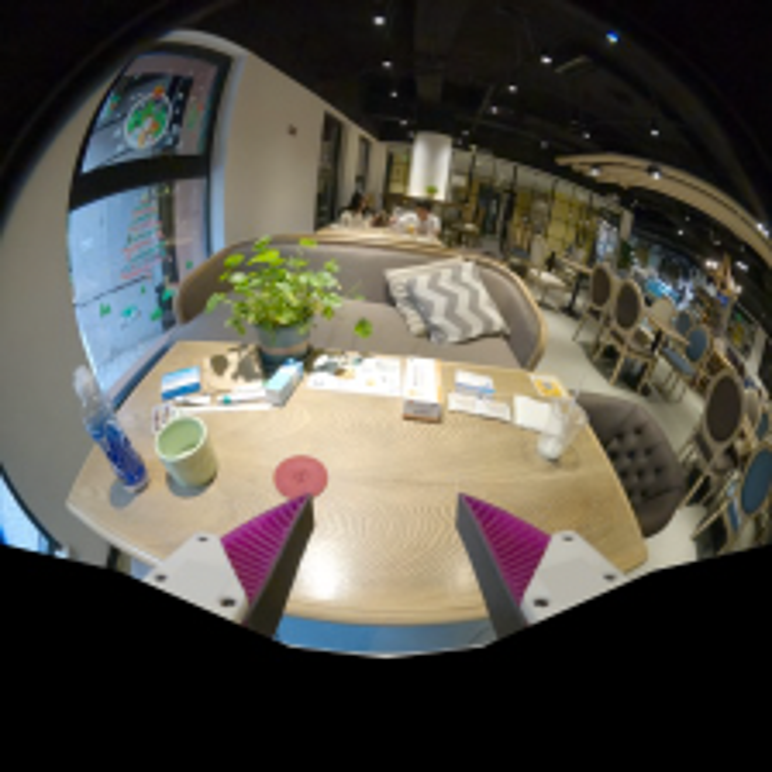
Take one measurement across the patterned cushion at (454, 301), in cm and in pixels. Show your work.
Physical span ≈ 43.1 cm
Edge pixels: (402, 310), (487, 296)
Span in pixels = √((487 - 402)² + (310 - 296)²) = 86 px
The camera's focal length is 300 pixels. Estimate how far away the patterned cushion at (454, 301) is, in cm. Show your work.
Distance = focal length · physical span / span in pixels = 300 · 43.1 / 86 = 150.3 cm
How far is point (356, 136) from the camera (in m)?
3.677
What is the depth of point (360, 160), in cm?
426.7
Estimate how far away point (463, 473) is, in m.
0.507
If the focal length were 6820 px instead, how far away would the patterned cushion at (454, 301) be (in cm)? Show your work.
Distance = focal length · physical span / span in pixels = 6820 · 43.1 / 86 = 3417.9 cm
